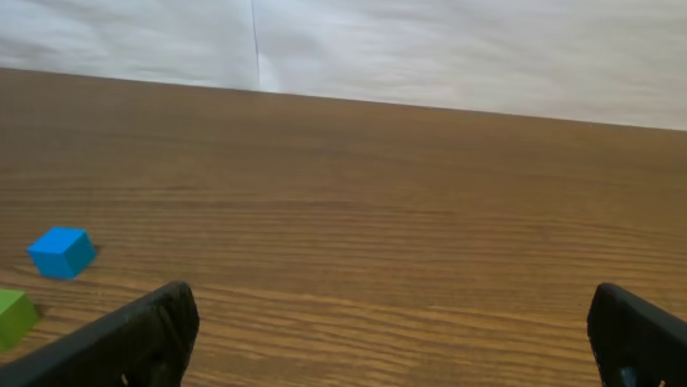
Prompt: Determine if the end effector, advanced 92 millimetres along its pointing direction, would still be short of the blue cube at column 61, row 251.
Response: Yes.

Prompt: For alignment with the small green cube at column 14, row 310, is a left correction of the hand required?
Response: Yes.

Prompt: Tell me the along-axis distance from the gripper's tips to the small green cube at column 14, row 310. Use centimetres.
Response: 10.7

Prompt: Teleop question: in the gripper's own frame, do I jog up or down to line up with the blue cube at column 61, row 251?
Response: down

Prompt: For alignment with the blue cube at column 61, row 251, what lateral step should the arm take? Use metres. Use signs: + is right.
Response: -0.244

